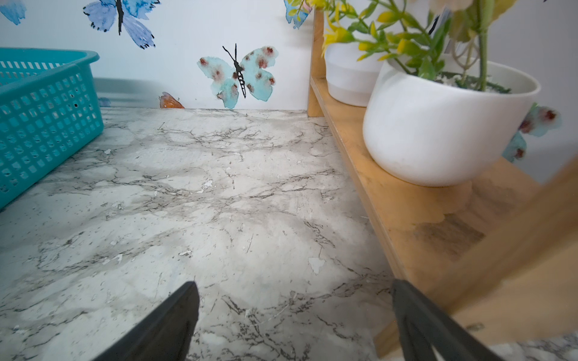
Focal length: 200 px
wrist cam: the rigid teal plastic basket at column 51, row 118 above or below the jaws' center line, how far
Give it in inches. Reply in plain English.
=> On the wrist cam picture, the rigid teal plastic basket at column 51, row 118 is away from where the fingers aim, vertically, by 1.5 inches up.
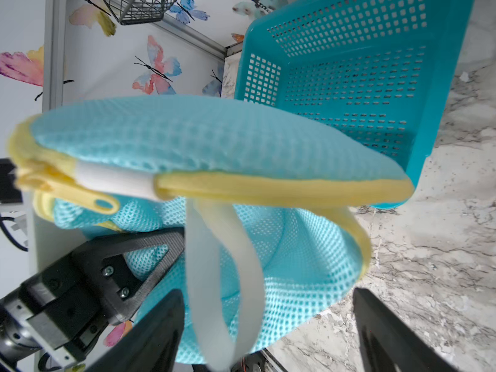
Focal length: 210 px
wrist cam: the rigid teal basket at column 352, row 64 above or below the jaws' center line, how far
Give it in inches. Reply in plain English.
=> On the wrist cam picture, the rigid teal basket at column 352, row 64 is away from where the fingers aim, vertically, by 4.0 inches up.
